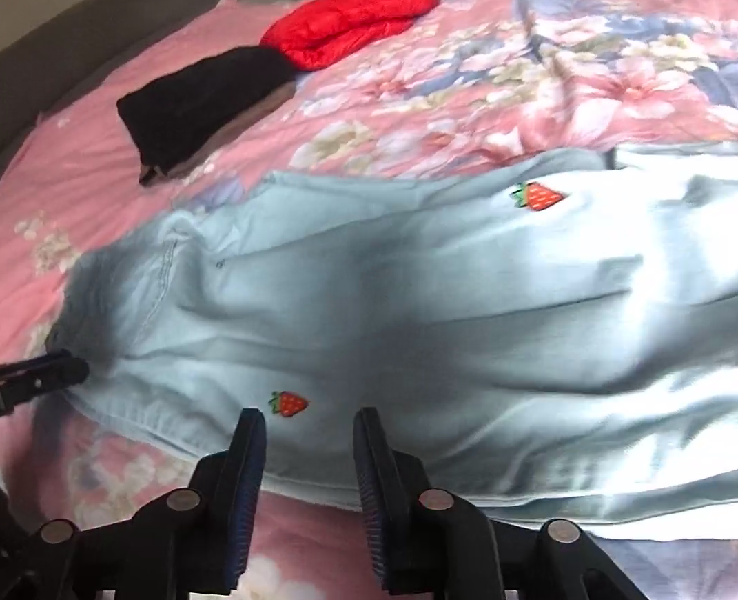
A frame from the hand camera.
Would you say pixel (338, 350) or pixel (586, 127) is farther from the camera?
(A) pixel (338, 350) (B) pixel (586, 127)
(B)
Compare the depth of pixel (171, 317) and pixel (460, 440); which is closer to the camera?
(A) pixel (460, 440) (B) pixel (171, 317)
(A)
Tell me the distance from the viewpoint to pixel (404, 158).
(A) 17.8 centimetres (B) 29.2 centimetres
(B)
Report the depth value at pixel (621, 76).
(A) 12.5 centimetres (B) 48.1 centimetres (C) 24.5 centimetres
(C)
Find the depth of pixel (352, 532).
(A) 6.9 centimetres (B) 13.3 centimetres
(B)
